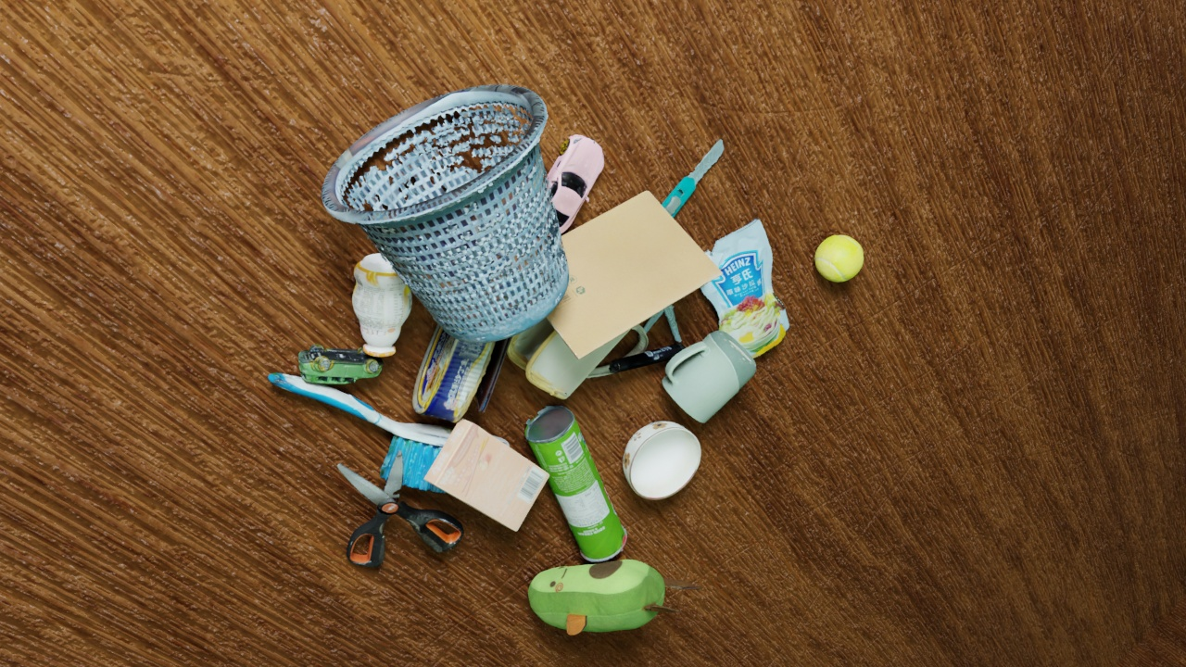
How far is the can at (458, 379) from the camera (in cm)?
98.5
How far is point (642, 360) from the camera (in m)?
1.108
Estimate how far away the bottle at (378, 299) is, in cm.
92.4
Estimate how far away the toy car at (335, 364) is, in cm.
94.3
